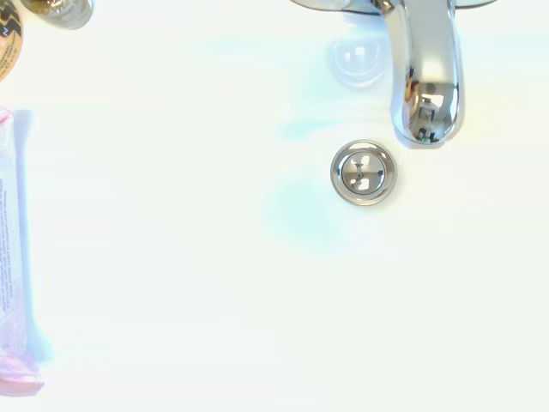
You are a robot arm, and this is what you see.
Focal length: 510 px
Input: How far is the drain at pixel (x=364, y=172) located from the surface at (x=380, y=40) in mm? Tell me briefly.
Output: Around 135 mm.
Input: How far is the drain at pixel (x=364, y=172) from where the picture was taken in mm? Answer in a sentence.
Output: The drain at pixel (x=364, y=172) sits about 494 mm away.
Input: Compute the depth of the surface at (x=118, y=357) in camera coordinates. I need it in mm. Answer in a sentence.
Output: I'd estimate 494 mm.
